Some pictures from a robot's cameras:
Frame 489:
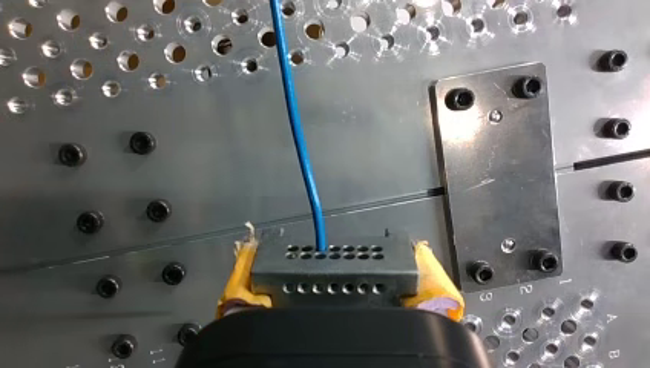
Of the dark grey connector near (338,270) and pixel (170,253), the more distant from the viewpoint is pixel (170,253).
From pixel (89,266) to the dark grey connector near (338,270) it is 15.3cm.
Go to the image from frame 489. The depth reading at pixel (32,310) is 21.2cm.
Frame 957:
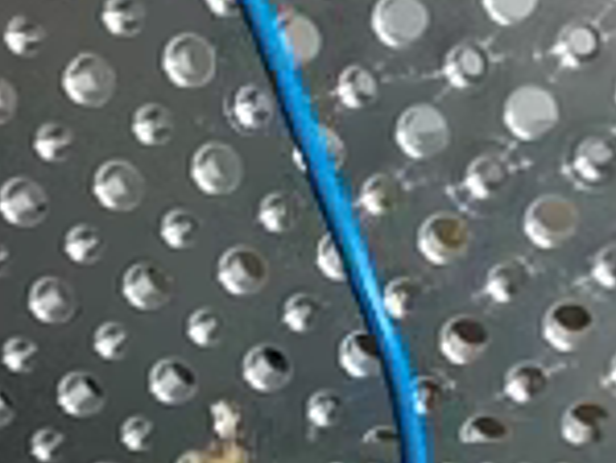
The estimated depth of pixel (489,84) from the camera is 22.0cm.
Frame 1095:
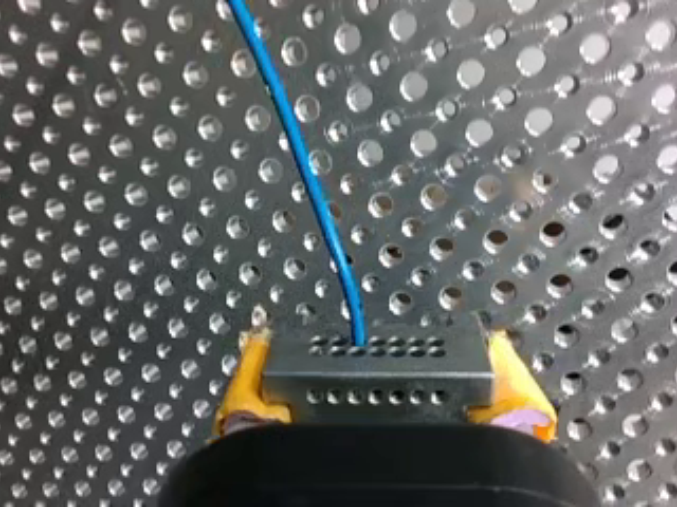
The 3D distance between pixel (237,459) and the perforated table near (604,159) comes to 17.7cm.
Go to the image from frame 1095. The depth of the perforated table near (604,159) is 21.3cm.
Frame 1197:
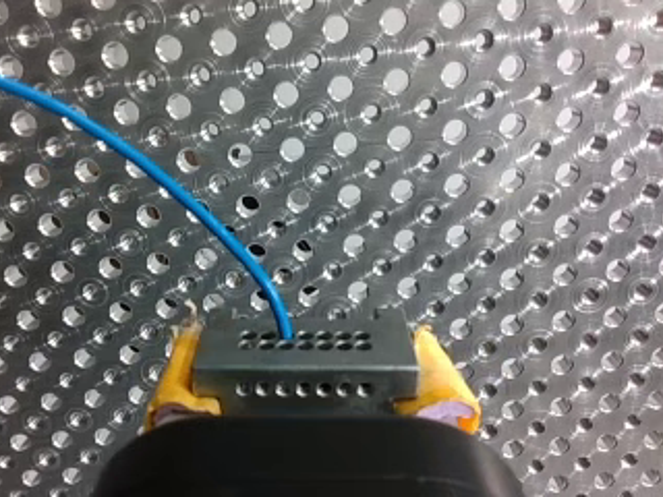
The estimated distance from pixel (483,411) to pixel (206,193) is 14.9cm.
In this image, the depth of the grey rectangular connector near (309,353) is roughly 11.6cm.
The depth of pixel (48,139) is 23.3cm.
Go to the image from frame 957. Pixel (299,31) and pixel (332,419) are 7.5cm apart.
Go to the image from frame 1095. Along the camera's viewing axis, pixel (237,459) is 8.0cm out.
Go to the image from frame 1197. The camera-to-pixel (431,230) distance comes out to 24.5cm.
